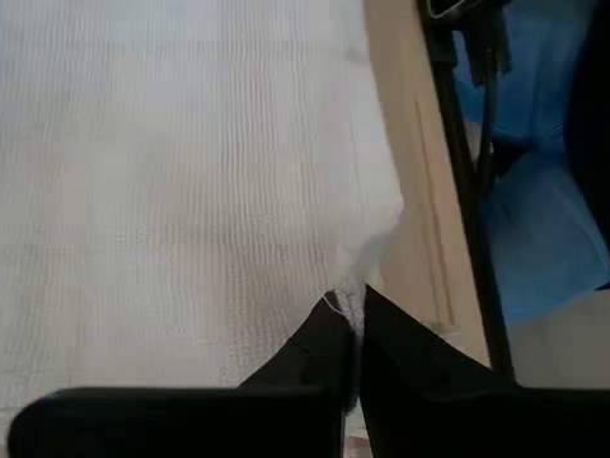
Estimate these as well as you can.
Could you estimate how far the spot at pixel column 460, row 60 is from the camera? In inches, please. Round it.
10
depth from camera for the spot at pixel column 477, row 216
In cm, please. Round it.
25
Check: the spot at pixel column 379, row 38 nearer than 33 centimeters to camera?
Yep
